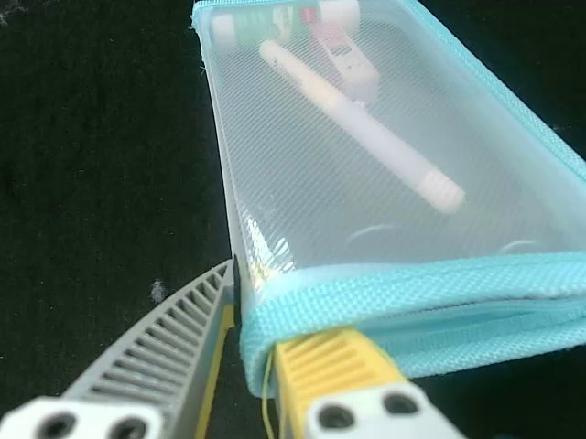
How far does the spot at (321, 302) sit from the spot at (105, 300), in cm? Roughly is fine. Tell me briefly. -> Just about 19cm.
Determine whether the spot at (134, 73) is located at a distance greater than 20cm from the camera. -> Yes
Tell me if the spot at (97, 86) is nearer to the camera than 50cm. -> Yes
Of the two, the spot at (321, 302) and the spot at (472, 400), which one is farther back? Answer in a sentence. -> It's the spot at (472, 400).
Kindly provide the distance between the spot at (472, 400) and the spot at (97, 86). Give it in cm. Roughly is fine. Tell me briefly. -> Straight line: 30cm.
